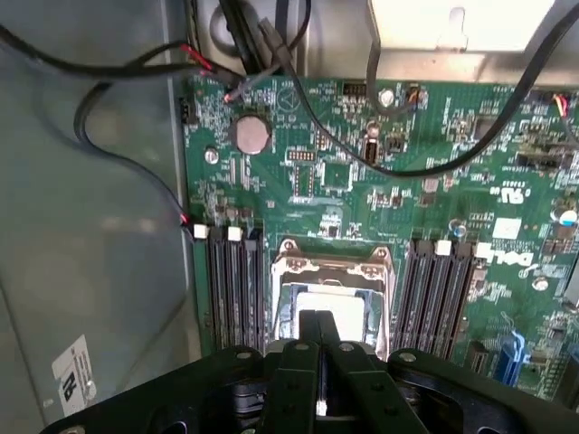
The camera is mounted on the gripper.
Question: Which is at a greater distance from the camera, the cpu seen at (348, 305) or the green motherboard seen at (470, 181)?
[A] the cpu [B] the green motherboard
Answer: A

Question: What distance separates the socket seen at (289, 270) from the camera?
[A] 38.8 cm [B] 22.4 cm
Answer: B

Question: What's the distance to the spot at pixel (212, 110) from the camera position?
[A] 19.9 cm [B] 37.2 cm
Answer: A

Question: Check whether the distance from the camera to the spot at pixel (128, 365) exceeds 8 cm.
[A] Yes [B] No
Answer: A

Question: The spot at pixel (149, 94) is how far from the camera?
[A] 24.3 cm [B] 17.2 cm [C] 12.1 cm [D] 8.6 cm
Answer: B

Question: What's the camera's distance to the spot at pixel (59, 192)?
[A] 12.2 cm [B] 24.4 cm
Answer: A

